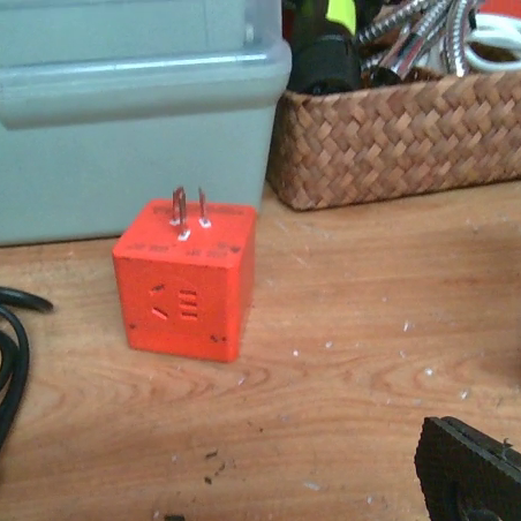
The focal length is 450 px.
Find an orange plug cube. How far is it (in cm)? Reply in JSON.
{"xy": [185, 280], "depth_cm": 20.1}
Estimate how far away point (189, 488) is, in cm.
17.8
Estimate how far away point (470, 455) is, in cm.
7.6
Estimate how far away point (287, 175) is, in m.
0.331
